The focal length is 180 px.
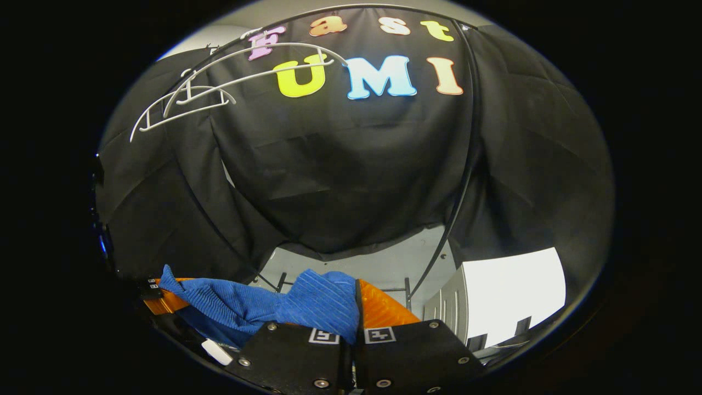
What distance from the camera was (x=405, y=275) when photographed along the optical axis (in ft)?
3.159

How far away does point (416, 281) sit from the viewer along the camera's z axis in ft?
2.997

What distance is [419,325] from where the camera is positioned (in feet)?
0.214

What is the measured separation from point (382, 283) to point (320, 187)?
28.90 inches

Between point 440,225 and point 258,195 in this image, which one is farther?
point 440,225

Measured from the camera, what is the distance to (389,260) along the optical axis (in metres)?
1.067

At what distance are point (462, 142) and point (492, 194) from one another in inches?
15.29

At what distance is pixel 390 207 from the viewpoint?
104.5 centimetres

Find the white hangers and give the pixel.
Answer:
(181,99)

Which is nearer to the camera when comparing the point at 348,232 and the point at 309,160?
the point at 309,160

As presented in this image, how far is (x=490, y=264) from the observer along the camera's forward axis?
16.32 inches

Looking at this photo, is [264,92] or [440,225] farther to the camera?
[440,225]

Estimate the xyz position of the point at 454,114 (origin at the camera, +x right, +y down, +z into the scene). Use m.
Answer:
(0.565, -0.547, 0.736)

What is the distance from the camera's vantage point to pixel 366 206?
1.033m

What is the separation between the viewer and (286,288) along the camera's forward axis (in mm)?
927

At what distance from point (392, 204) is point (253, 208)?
3.031ft

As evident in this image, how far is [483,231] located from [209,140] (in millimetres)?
1903

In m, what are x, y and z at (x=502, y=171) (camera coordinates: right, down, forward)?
(0.792, -0.182, 0.666)
